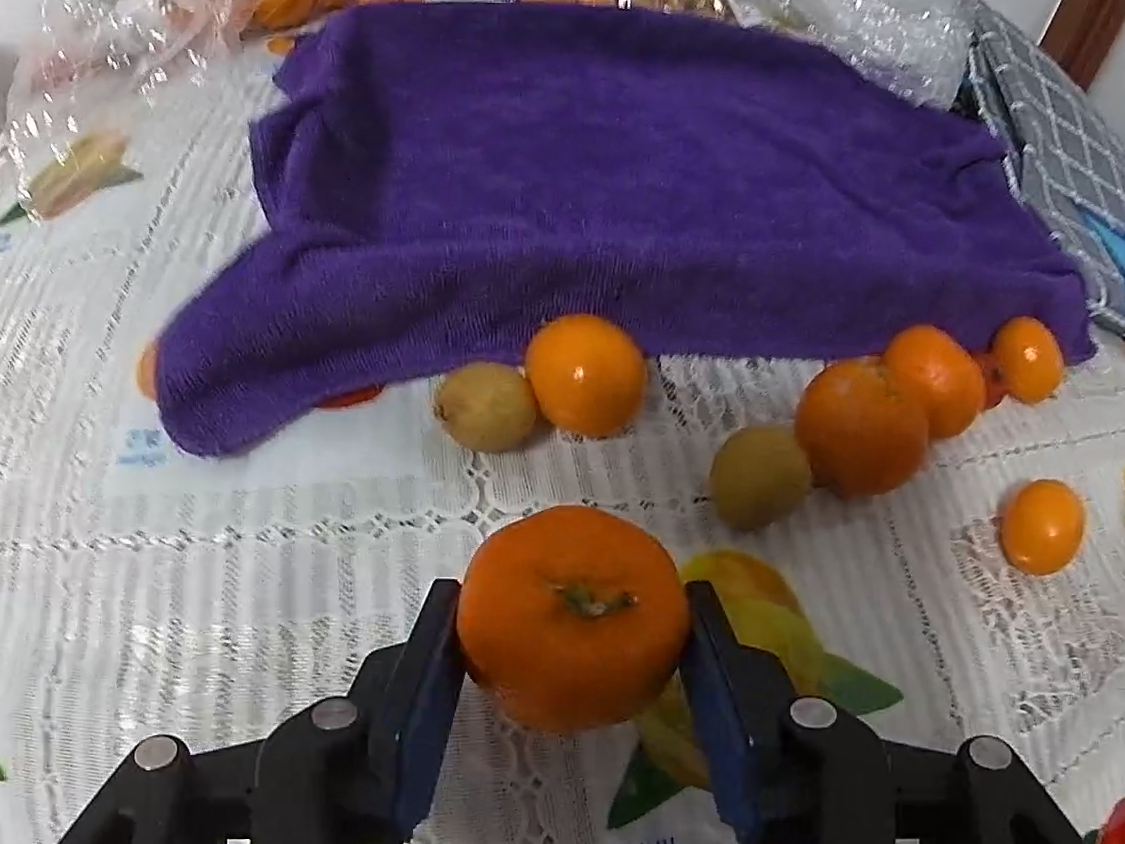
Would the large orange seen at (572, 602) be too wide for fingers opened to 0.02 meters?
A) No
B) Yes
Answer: B
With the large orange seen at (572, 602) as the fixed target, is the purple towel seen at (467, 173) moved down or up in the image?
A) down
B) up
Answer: A
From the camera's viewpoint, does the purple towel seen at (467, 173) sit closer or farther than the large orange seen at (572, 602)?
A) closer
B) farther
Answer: B
